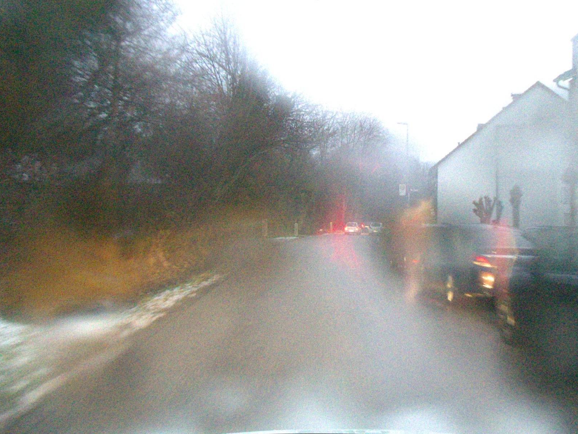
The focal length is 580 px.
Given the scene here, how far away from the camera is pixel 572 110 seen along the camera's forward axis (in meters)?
26.0

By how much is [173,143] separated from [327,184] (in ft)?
185

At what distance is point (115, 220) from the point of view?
44.6ft

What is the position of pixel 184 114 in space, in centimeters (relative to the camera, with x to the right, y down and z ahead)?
(-302, -283, 1703)

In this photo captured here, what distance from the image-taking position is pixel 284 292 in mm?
11647

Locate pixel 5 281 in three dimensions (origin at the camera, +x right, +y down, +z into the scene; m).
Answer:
(-4.23, 0.92, 8.90)

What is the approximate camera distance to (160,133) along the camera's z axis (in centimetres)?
1664

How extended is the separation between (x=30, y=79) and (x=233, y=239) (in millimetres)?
21469

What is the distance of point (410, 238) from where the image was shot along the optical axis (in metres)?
16.2

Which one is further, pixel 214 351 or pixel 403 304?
pixel 403 304

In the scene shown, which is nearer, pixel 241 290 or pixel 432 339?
pixel 432 339

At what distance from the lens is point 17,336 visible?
6.41 metres

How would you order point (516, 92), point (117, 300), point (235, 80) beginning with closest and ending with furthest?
point (117, 300)
point (235, 80)
point (516, 92)

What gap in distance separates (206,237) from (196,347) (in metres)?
21.0

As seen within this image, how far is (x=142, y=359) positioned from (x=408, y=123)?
109ft

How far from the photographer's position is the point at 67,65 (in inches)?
487

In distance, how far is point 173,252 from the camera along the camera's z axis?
20.6 meters

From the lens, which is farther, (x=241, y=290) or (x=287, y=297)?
(x=241, y=290)

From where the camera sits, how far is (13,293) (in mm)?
9096

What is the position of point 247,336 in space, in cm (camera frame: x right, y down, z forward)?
(-51, 144, 739)

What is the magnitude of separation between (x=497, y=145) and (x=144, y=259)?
100 feet

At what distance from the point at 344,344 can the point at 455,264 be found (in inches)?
146

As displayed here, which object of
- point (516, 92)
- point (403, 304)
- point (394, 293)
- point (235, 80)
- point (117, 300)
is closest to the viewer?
point (403, 304)
